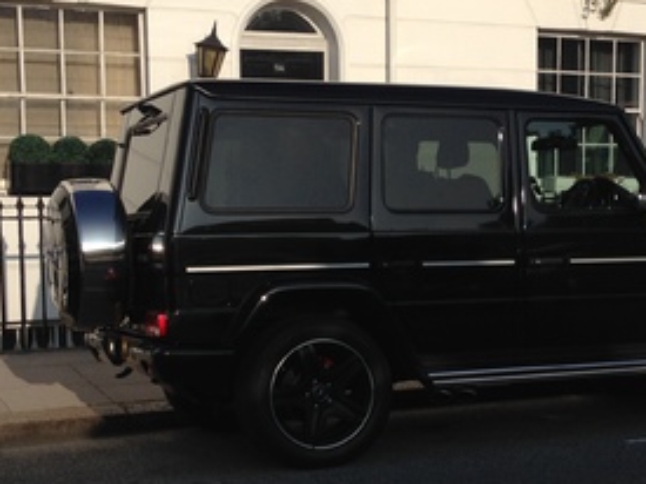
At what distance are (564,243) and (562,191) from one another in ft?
1.07

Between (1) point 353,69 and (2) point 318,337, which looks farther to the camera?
(1) point 353,69

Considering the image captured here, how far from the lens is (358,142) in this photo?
289 inches

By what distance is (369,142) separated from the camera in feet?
24.1

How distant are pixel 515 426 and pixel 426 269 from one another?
62.6 inches

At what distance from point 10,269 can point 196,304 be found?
6.35 meters

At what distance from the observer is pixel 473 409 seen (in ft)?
29.5

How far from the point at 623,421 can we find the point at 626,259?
127cm

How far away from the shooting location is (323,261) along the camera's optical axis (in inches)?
283

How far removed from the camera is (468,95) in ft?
24.9

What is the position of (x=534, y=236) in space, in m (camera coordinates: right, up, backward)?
(1.29, 0.04, -7.55)

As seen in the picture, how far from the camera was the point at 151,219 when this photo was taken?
720 centimetres

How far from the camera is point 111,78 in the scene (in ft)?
43.5

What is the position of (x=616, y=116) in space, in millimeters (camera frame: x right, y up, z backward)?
(1877, 808, -7880)

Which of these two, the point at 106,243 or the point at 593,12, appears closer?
the point at 106,243

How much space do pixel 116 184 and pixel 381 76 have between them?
19.7 feet

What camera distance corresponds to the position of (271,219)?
23.5 feet

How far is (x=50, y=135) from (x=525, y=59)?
5283 millimetres

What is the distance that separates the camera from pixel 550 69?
14.7 meters

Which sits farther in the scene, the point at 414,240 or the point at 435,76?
the point at 435,76

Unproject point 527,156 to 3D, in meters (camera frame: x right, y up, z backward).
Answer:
(1.26, 0.53, -7.63)
